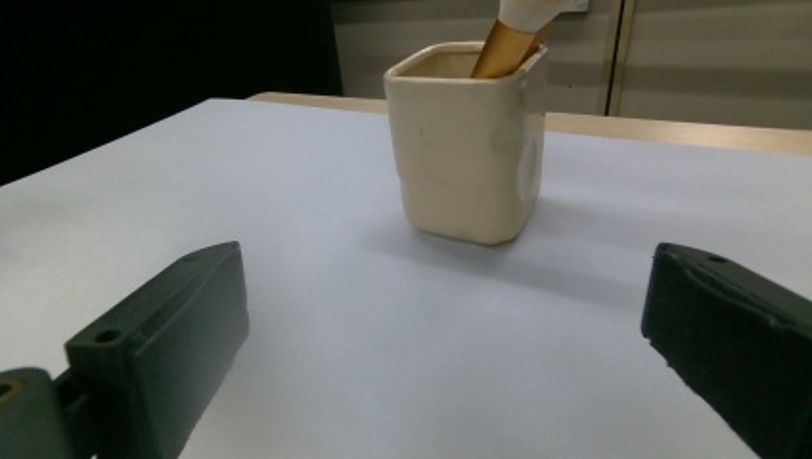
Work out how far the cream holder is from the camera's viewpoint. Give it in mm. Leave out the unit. 227
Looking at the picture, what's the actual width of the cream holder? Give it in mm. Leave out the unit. 94
